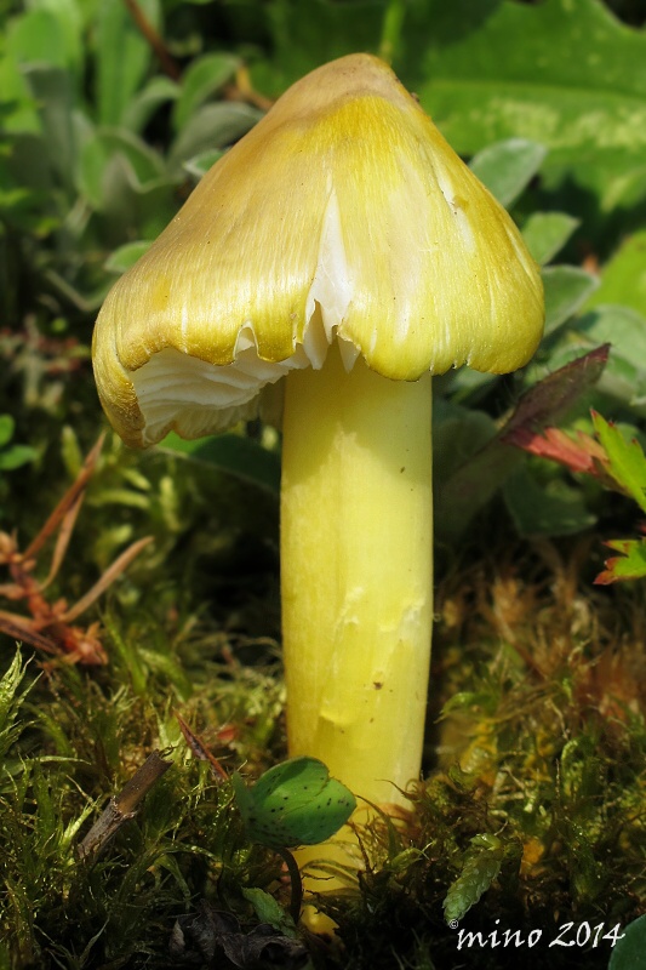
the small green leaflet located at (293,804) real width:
0.008 m
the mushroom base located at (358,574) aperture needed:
0.015 m
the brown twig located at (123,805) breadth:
0.003 m
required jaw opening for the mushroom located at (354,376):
0.042 m
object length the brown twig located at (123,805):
0.012 m
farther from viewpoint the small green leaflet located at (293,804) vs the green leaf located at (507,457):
The green leaf
